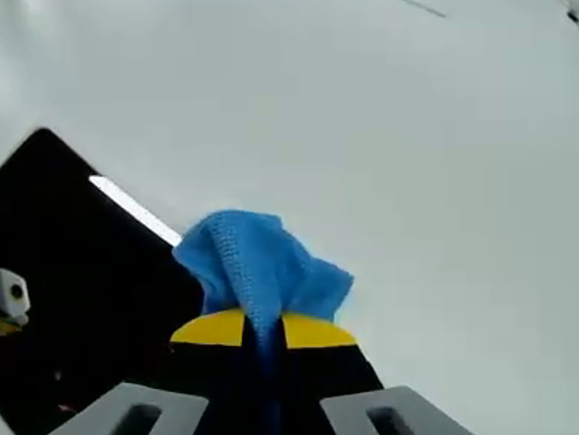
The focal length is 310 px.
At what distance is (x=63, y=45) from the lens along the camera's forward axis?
0.702ft

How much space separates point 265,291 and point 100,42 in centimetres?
26.5

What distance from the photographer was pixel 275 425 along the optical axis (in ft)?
0.31

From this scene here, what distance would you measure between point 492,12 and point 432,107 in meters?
0.27

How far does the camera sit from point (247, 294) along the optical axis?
0.360 ft

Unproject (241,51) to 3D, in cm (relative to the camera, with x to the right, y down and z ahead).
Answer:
(-3.4, -12.5, 21.0)

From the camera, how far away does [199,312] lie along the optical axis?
13.4 centimetres

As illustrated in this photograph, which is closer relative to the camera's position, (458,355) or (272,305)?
(272,305)

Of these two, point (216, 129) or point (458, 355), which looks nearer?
point (458, 355)

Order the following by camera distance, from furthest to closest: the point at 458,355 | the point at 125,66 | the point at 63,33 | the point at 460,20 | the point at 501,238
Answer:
the point at 460,20 > the point at 63,33 > the point at 125,66 > the point at 501,238 > the point at 458,355

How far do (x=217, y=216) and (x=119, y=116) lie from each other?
4.79 inches

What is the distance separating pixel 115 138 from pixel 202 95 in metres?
0.07

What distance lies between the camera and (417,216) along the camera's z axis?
0.17 m

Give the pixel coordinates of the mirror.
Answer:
[67,299]

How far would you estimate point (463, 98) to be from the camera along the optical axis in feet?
0.68

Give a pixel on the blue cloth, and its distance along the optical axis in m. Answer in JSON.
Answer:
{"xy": [257, 266], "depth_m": 0.116}

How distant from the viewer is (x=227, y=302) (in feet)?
0.39

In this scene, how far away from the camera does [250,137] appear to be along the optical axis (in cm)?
17.8

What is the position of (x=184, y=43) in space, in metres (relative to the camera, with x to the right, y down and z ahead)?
(-0.082, -0.138, 0.213)
